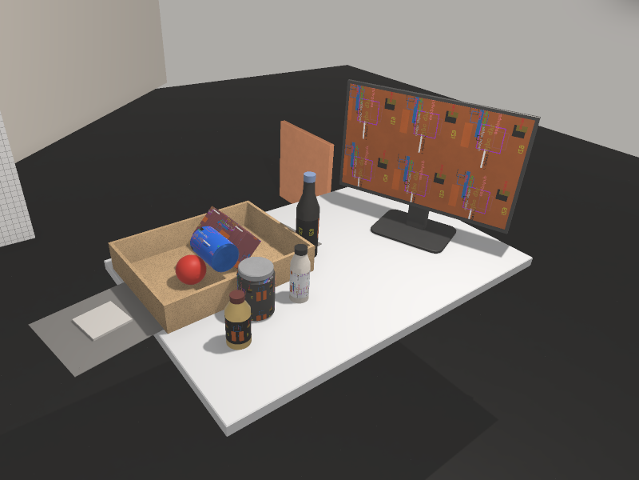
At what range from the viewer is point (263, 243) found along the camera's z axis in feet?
4.554

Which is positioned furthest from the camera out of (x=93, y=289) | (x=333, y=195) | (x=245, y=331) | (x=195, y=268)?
(x=93, y=289)

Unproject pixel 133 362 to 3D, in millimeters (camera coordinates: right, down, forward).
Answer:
(-766, 506, 2082)

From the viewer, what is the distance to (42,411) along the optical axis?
185.3 cm

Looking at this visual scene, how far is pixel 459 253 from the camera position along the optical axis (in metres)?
1.405

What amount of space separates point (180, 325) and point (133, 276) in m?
0.166

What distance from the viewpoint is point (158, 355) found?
83.64 inches

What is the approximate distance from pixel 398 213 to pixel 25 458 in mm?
1479

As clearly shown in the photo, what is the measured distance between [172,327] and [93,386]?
1.131 meters

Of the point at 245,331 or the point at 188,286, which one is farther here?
the point at 188,286

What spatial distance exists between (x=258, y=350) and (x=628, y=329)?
2150mm

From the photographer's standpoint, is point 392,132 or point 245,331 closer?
point 245,331

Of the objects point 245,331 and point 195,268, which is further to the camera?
point 195,268

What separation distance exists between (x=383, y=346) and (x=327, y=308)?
156 millimetres

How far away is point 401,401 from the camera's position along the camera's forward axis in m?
1.984

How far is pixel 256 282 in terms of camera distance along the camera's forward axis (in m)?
1.059

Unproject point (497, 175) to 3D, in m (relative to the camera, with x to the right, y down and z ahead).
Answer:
(0.455, -0.165, 1.291)

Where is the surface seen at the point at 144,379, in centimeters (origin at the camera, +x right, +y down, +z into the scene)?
(-69.5, 55.5, 200.9)

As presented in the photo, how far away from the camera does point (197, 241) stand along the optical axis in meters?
1.195

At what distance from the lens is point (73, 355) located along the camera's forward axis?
3.269 feet

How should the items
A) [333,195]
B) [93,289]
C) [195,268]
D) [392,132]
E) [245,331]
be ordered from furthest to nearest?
[93,289] → [333,195] → [392,132] → [195,268] → [245,331]

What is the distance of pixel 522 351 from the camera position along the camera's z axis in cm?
226.4

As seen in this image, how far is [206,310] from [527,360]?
1.649 m
